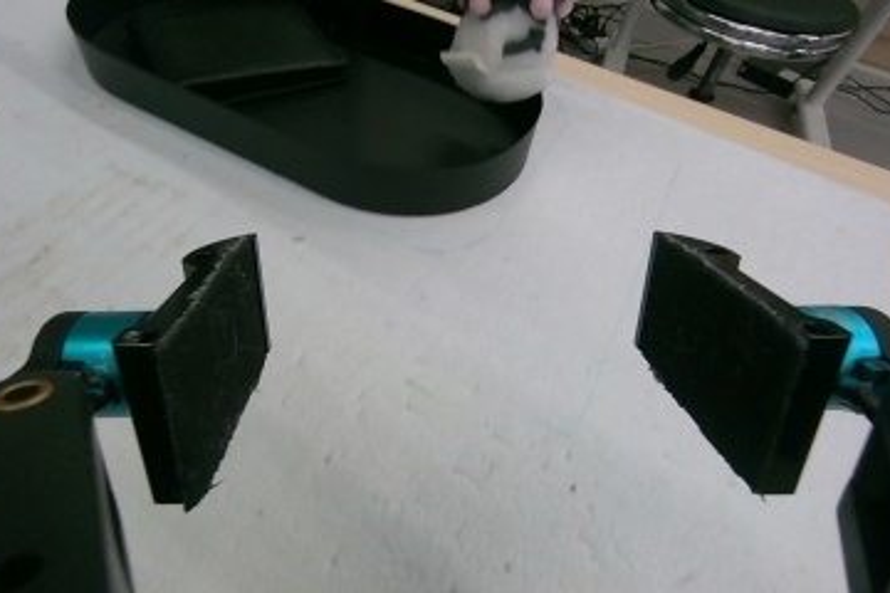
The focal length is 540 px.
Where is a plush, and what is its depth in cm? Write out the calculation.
Position in the image: (500, 55)
Edges: (458, 27), (552, 58)
Span in pixels = √((552 - 458)² + (58 - 27)²) = 99 px
True span ≈ 5.1 cm
Distance = focal length × true span / span in pixels = 540 × 5.1 / 99 = 27.8 cm
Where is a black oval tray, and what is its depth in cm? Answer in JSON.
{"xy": [386, 142], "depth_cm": 30.6}
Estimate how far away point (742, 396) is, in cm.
8.4
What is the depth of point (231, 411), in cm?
9.3
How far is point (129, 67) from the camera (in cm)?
28.2
